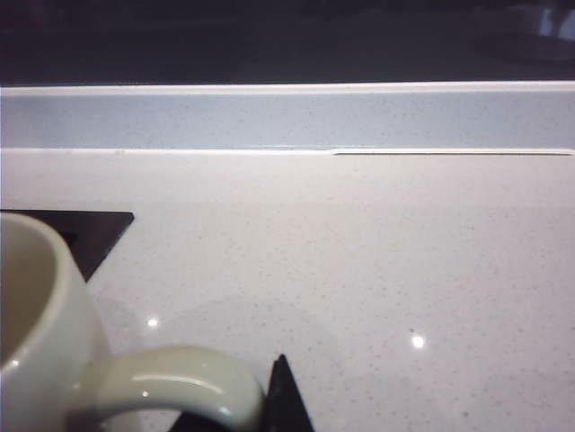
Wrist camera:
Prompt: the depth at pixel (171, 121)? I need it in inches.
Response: 13.7 in.

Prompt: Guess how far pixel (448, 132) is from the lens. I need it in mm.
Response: 336 mm.

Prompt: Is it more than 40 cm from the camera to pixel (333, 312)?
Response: No.

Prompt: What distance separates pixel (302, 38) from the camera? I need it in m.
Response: 0.330 m.

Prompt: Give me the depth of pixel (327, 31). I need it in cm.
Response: 32.6 cm.

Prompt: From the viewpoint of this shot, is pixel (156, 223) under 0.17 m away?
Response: No.

